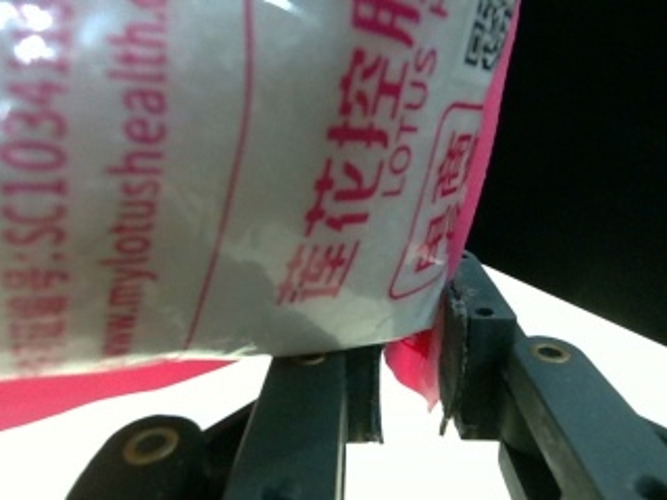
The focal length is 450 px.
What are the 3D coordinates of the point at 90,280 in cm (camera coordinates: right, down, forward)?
(-2.6, 0.3, 5.1)

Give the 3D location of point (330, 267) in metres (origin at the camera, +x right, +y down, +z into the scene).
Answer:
(0.000, 0.002, 0.061)

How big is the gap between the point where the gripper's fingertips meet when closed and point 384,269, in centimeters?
4.8

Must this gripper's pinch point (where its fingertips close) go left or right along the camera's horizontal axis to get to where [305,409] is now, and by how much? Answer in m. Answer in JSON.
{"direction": "left", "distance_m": 0.021}

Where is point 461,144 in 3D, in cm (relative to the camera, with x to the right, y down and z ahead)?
(1.8, -1.4, 6.1)

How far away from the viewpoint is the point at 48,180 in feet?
0.144

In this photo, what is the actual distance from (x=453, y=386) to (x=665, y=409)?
0.638 ft

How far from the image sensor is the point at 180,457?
0.056 metres

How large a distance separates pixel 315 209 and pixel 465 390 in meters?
0.043

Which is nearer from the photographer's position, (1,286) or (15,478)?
(1,286)

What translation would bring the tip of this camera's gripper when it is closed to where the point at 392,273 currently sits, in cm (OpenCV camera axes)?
(-0.9, -0.4, -4.6)

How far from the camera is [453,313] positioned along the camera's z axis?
0.077 m

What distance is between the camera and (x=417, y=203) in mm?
62

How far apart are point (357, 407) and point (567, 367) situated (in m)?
0.036

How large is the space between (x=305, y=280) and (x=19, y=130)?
34 millimetres

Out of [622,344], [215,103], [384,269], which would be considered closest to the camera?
[215,103]

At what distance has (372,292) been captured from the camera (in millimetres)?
67

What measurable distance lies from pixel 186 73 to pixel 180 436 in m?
0.044

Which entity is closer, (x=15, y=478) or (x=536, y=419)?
(x=536, y=419)

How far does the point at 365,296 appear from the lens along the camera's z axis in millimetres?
67

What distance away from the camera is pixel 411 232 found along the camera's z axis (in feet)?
0.209

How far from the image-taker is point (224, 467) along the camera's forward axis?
0.063 metres

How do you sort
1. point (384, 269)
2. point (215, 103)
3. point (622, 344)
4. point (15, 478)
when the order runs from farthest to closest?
point (622, 344)
point (15, 478)
point (384, 269)
point (215, 103)

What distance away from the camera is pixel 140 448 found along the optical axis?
0.059 meters

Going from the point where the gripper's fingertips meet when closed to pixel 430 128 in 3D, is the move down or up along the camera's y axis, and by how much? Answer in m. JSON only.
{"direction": "up", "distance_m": 0.023}
